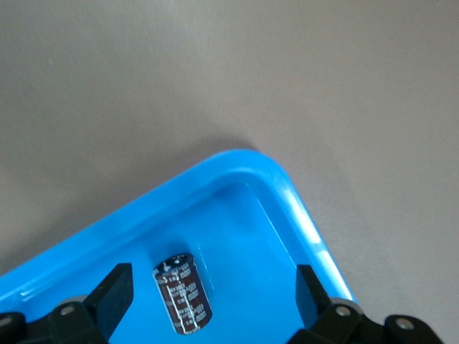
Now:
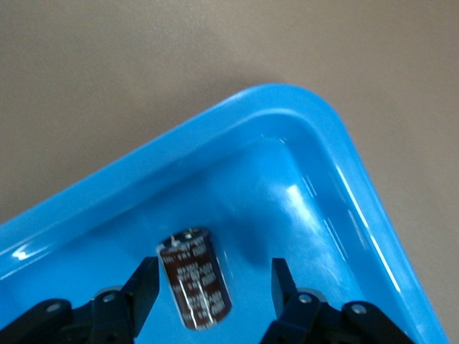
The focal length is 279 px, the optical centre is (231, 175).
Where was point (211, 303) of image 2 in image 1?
[196, 313]
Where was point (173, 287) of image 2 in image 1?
[166, 302]
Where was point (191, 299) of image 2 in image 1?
[180, 311]
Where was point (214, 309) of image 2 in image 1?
[198, 318]
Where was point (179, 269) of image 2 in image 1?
[170, 289]
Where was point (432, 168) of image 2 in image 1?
[365, 203]
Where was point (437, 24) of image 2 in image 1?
[364, 96]
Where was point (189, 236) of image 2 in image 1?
[177, 261]
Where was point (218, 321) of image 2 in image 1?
[201, 327]
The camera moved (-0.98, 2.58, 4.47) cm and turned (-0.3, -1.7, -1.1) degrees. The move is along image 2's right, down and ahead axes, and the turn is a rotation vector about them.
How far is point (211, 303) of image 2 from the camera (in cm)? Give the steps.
Match in image 1: (196, 313)
Lens distortion: small
Without the rotation = (196, 313) rotated by (0.3, 1.7, 1.1) degrees = (202, 310)
Shift in x = 202 - 211 = -9 px, too small to triangulate
Depth by eye ≈ 14.0 cm
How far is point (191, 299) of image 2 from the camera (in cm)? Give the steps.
Match in image 1: (180, 311)
Lens distortion: small
Without the rotation = (180, 311) rotated by (0.3, 1.7, 1.1) degrees = (186, 308)
Shift in y = 308 - 299 = 9 px, too small to triangulate
Depth by eye ≈ 13.9 cm
